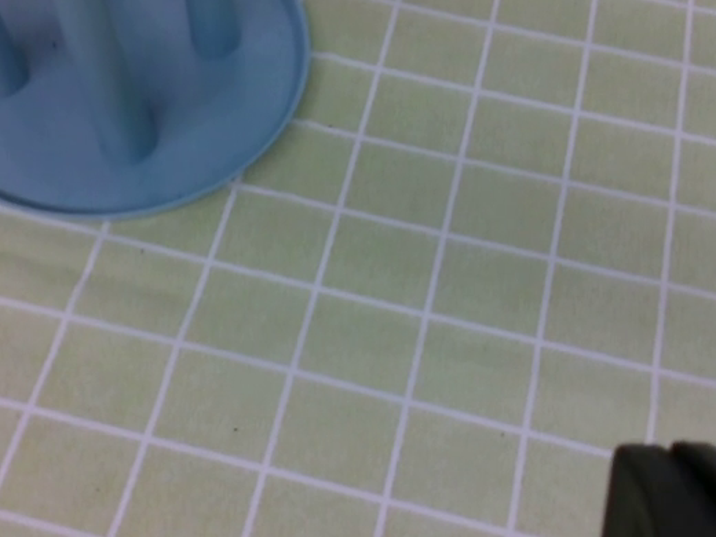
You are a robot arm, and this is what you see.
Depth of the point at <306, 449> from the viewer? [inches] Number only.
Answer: 13.4
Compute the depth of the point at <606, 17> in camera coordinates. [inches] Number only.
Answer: 17.5
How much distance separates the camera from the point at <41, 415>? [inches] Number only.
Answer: 13.1
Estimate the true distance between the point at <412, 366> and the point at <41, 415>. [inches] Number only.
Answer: 6.0
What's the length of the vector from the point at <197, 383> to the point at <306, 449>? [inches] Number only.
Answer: 2.1
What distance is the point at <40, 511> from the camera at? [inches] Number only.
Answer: 12.6
